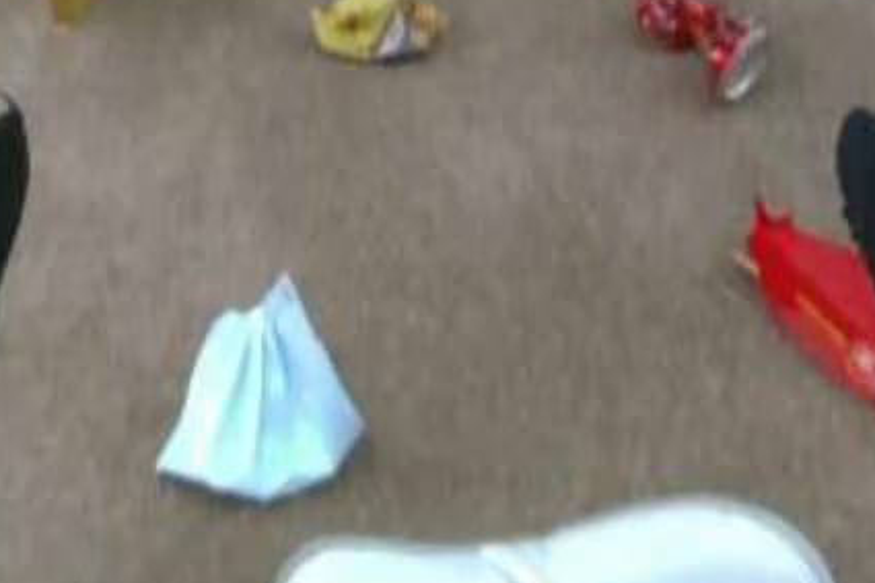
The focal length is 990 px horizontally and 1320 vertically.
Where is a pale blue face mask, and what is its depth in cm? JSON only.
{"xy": [268, 427], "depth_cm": 54.1}
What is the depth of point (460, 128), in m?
0.730
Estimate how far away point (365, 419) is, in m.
0.569
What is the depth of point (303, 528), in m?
0.527
